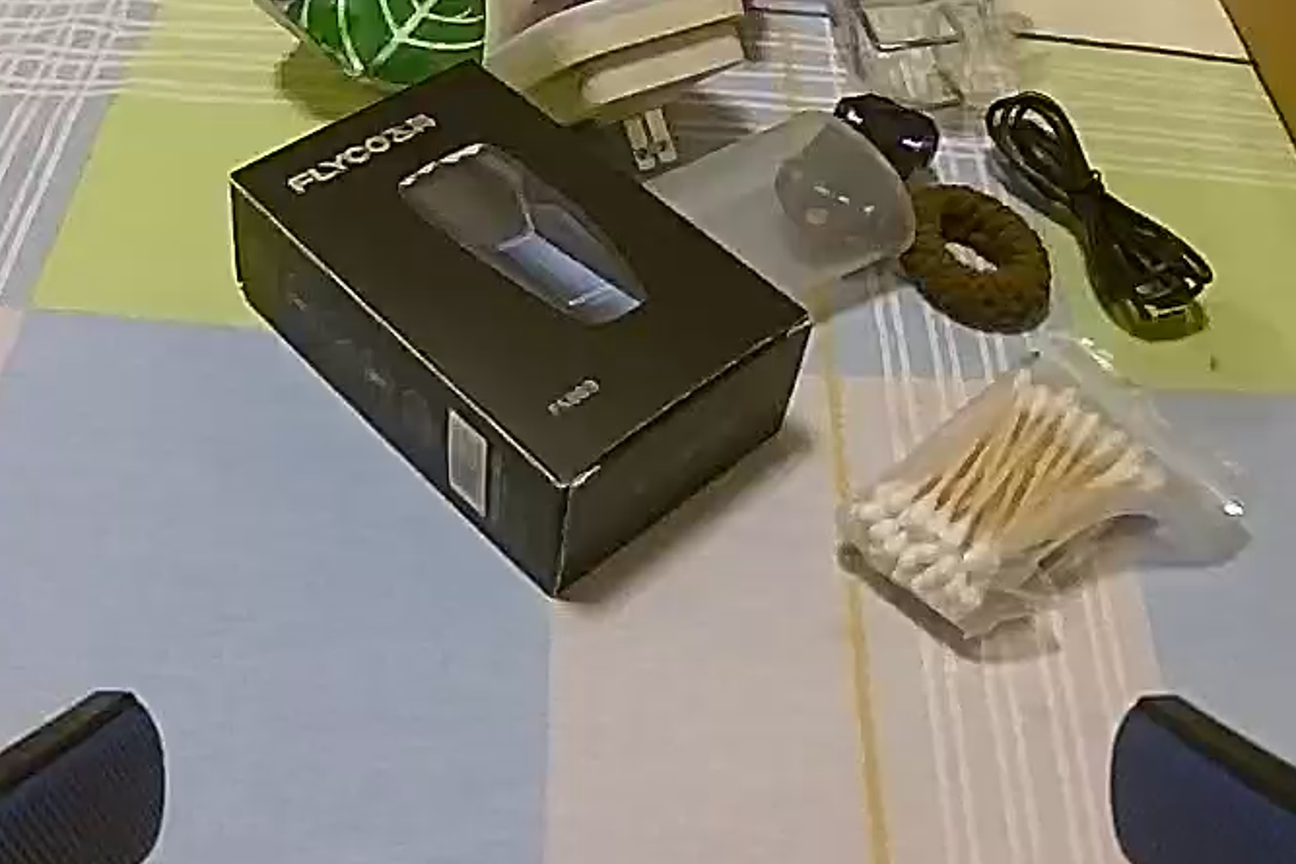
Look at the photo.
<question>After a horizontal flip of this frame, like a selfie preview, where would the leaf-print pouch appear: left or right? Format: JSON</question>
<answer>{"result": "right"}</answer>
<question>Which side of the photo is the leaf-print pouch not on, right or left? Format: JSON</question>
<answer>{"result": "right"}</answer>
